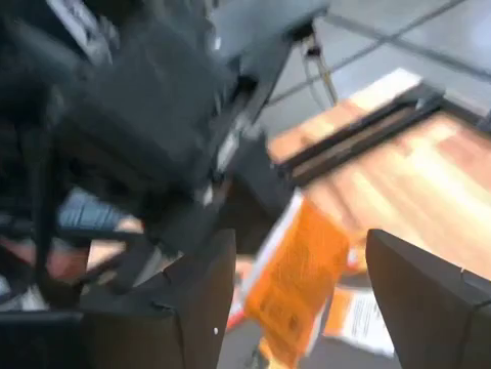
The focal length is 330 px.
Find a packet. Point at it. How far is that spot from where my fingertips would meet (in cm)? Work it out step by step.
Where the fingertips would meet: at (305, 242), depth ≈ 10.9 cm
Packet: at (286, 290), depth ≈ 13.5 cm
Forward = object depth - fingertip depth = 13.5 - 10.9 = 2.6 cm
Right of the fingertips ≈ -0.5 cm
Down from the fingertips ≈ 2.4 cm
Straight-line distance = √(forward² + right² + down²) = √(2.6² + (-0.5)² + 2.4²) = 3.6 cm
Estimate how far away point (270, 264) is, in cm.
13.3
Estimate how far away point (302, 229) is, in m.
0.14
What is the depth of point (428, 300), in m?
0.07
